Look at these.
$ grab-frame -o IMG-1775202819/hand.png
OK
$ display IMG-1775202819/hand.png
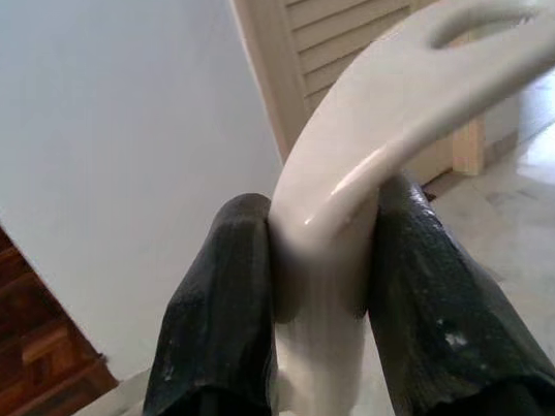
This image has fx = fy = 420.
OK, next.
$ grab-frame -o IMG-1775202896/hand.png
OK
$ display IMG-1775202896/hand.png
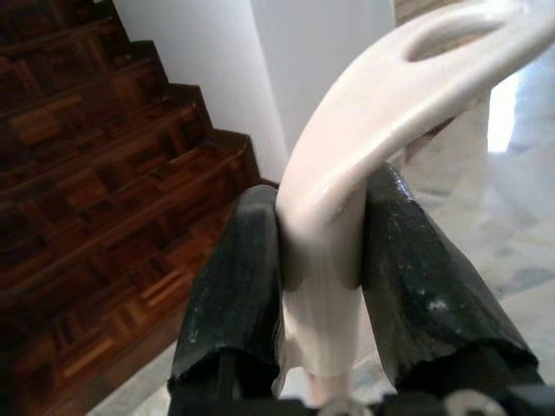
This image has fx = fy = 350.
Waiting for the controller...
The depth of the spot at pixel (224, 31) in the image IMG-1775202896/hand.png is ninety-five centimetres.
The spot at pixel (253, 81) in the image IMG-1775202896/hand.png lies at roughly ninety-seven centimetres from the camera.
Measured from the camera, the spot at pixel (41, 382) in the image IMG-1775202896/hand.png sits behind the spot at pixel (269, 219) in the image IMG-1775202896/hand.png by seventy-six centimetres.
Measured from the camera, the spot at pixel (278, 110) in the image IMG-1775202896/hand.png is ninety-six centimetres away.
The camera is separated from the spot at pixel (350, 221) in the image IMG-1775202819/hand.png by seven centimetres.
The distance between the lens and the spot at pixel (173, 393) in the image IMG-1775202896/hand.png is nine centimetres.
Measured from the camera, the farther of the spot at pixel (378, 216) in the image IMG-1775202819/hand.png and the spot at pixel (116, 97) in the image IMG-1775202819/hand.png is the spot at pixel (116, 97) in the image IMG-1775202819/hand.png.
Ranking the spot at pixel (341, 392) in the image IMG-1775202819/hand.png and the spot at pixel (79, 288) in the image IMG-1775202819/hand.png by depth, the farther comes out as the spot at pixel (79, 288) in the image IMG-1775202819/hand.png.
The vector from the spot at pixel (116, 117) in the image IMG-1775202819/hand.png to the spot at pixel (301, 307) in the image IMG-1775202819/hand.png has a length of eighty-two centimetres.
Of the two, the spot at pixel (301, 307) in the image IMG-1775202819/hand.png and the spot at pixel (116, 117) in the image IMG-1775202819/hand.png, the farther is the spot at pixel (116, 117) in the image IMG-1775202819/hand.png.
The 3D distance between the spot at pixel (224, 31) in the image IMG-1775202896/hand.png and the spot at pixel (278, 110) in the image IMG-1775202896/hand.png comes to twenty-six centimetres.
